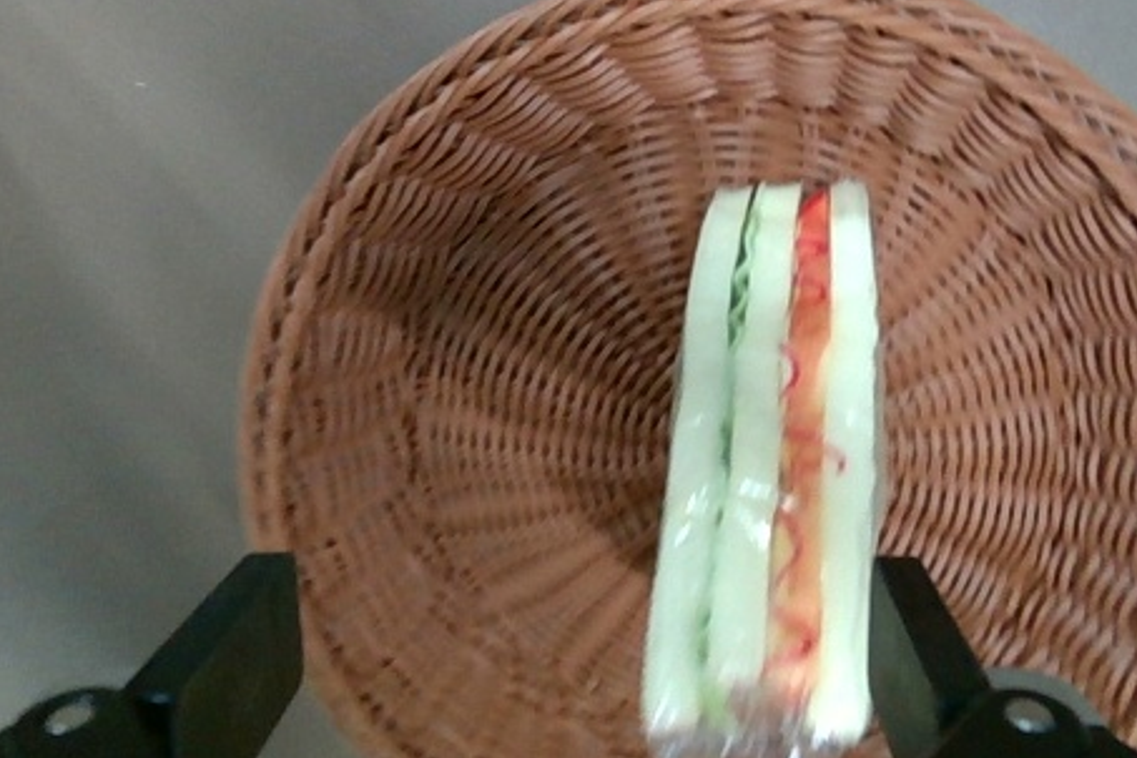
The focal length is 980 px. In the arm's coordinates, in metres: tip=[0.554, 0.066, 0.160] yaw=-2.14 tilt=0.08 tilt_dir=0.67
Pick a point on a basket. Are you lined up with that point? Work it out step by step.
Basket: pixel (460, 372)
Spot straight below the gripper: (659, 355)
Error right in the image ≈ -0.065 m
Error up in the image ≈ -0.007 m
Image right, in the arm's axes = (cos(yaw), sin(yaw)) = (cos(-2.14), sin(-2.14)) = (-0.539, -0.842)
Image up, in the arm's axes = (-sin(yaw), cos(yaw)) = (0.842, -0.539)
Move = error right × image right + error up × image up = -0.065 × (-0.539, -0.842) + (-0.007) × (0.842, -0.539) = (0.029, 0.059) m
Goal = tip + move = (0.554, 0.066) + (0.029, 0.059) = (0.583, 0.125) m
Length of the move = √(0.029² + 0.059²) = 0.066 m
Lined up (within 0.02 m)? 0.066 ≥ 0.02, so no
